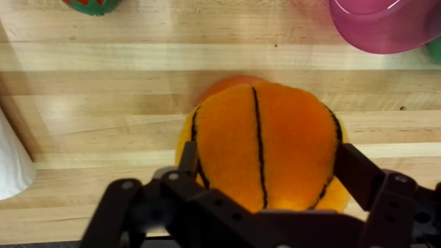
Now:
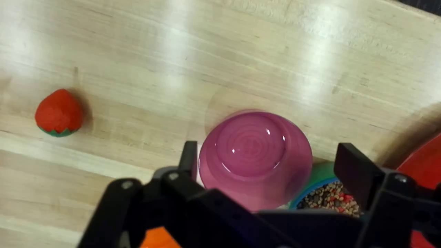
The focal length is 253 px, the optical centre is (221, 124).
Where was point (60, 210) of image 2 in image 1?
[129, 131]
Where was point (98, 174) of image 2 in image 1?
[165, 70]
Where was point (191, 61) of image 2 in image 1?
out of view
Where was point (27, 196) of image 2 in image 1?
[85, 125]
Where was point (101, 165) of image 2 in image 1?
[165, 56]
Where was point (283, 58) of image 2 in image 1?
out of view
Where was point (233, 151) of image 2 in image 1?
out of view
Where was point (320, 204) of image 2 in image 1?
out of view
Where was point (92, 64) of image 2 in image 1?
out of view
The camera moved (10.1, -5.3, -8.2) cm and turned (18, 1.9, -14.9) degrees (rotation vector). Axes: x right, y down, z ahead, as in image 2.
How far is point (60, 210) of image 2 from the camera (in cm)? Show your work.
In image 1: (129, 131)
Lens distortion: small
With the camera's turn undone = (129, 131) rotated by (-18, -1.9, 14.9) degrees = (106, 186)
Disparity in x = 106 - 60 = 46 px
Pixels from centre = 106 - 221 = -115 px
Depth = (focal length · move right - pixels from centre · move ahead) / disparity = (253 · 10.1 - (-115) · (-8.2)) / 46 = (2555.3 - 943) / 46 = 1612.3 / 46 = 35.0 cm
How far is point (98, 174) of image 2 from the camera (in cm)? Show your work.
In image 1: (165, 70)
Lens distortion: small
With the camera's turn undone = (165, 70) rotated by (-18, -1.9, 14.9) degrees = (163, 136)
Disparity in x = 163 - 98 = 65 px
Pixels from centre = 163 - 221 = -58 px
Depth = (focal length · move right - pixels from centre · move ahead) / disparity = (253 · 10.1 - (-58) · (-8.2)) / 65 = (2555.3 - 475.6) / 65 = 2079.7 / 65 = 32.0 cm
